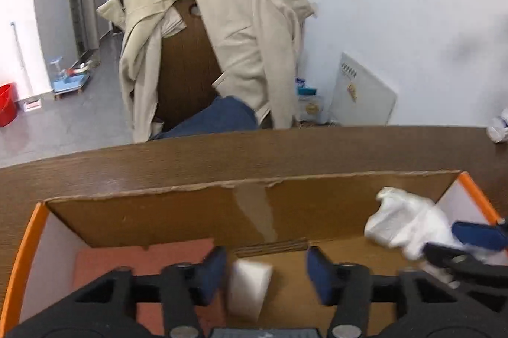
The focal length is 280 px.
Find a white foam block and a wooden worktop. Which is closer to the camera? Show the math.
White foam block: at (249, 289), depth ≈ 15.5 cm
Wooden worktop: at (82, 174), depth ≈ 24.8 cm
Comparison: 15.5 < 24.8
Answer: white foam block
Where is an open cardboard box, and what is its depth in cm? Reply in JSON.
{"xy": [253, 212], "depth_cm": 18.1}
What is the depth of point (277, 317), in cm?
16.9
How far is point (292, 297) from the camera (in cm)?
18.0
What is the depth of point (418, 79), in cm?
72.1
